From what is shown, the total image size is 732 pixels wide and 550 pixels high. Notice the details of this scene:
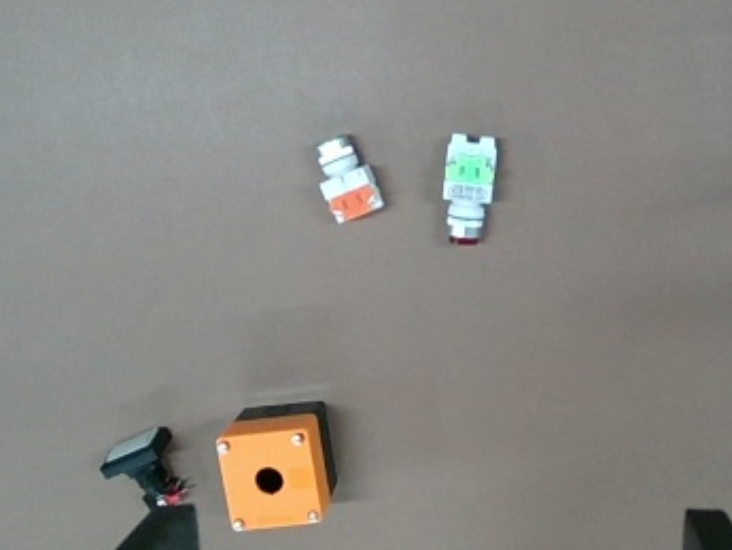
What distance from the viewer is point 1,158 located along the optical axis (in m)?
0.70

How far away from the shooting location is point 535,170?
635 mm

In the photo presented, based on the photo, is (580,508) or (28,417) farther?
(28,417)

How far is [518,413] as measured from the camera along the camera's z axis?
0.68 metres

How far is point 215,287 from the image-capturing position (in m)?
0.70

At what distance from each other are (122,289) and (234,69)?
20.4cm

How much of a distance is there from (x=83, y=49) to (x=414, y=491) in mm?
445

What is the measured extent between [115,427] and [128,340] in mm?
78

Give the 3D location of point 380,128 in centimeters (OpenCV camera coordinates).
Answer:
(1.3, -11.5, 64.8)

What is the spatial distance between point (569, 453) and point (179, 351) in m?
0.34

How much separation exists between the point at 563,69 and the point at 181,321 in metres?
0.37

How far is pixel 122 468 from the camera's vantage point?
2.329ft

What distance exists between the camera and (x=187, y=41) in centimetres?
65.8

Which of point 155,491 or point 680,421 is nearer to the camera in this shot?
point 680,421

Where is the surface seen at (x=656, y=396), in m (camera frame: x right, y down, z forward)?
(0.240, 0.101, 0.656)

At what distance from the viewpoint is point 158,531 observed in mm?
146

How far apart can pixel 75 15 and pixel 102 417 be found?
1.073ft

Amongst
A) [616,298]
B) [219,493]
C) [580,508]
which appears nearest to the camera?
[616,298]

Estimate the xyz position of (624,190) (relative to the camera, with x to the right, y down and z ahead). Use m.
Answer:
(0.204, -0.067, 0.626)

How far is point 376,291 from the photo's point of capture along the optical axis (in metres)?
0.68

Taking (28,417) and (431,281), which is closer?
(431,281)

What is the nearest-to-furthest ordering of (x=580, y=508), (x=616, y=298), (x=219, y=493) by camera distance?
(x=616, y=298)
(x=580, y=508)
(x=219, y=493)

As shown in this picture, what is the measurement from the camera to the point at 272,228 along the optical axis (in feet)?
2.23
